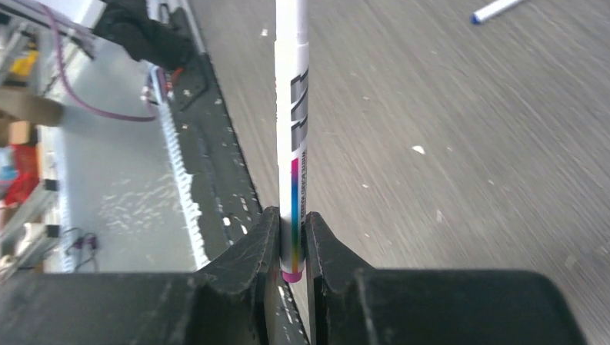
The pen near [293, 105] and point [391, 255] sit about 25.3 centimeters from each other.
Looking through the camera, point [157, 222] is about 51.2 centimeters away.
Of the pair point [193, 7] and the pen near [293, 105], the one farther out is point [193, 7].
Point [391, 255] sits 31.3 centimeters from the camera.
Relative to the camera, point [250, 260] sits at a depth of 8.8 centimeters.
The straight-line distance between point [250, 260] and point [305, 296] is 28.8 centimeters.
Measured from the camera, point [390, 253] is 31.4 centimeters away.
Looking at point [305, 296] and point [228, 254], the one further back is point [305, 296].
